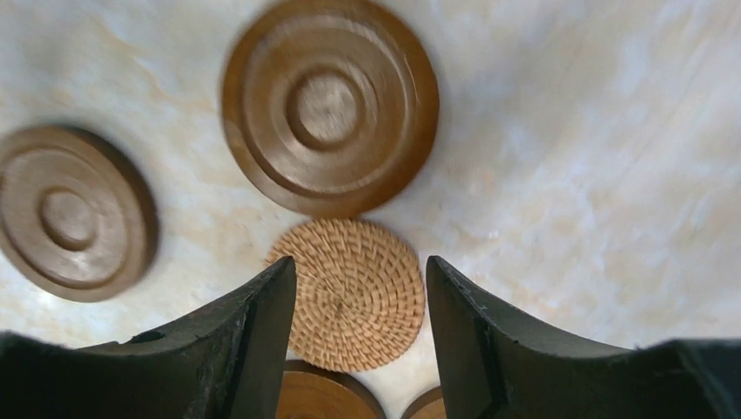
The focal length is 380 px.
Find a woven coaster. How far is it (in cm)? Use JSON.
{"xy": [358, 312], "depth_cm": 21.9}
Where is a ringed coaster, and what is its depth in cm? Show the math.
Location: (330, 98)
Opposite edges: (222, 108), (438, 108)
Apparent span = 438 - 222 = 216 px
True span ~ 10.8 cm
Depth = focal length * true span / apparent span = 380 * 10.8 / 216 = 19.0 cm
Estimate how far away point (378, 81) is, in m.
0.180
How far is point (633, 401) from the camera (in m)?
0.040
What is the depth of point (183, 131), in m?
0.208
